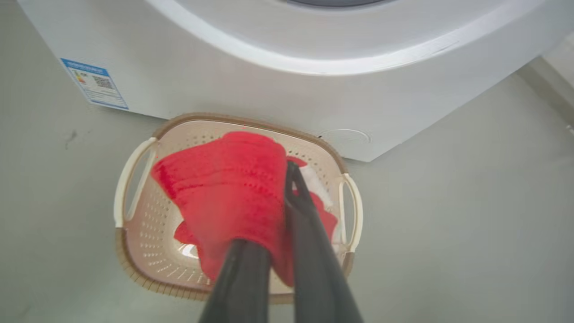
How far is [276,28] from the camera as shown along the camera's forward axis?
10.67 inches

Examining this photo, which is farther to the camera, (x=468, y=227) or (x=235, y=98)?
(x=468, y=227)

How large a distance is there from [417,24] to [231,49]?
22.6 centimetres

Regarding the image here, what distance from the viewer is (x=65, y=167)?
394 mm

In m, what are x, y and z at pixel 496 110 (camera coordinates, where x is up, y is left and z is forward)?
(0.177, -0.827, 0.836)

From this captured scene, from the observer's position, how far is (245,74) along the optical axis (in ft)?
1.042

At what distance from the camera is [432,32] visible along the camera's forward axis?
0.254m

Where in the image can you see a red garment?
(228,188)

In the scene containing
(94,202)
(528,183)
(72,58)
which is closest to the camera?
(72,58)

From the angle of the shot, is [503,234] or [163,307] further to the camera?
[503,234]

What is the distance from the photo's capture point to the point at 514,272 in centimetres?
55.6

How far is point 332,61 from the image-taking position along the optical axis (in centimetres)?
30.2

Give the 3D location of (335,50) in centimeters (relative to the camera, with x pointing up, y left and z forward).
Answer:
(13.9, -6.5, 29.0)

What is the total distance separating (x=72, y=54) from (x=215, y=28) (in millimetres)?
228

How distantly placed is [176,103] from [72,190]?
24.0 centimetres

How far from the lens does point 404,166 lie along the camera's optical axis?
604 mm

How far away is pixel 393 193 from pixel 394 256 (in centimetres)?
15.0

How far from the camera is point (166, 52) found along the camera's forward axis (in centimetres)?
29.6
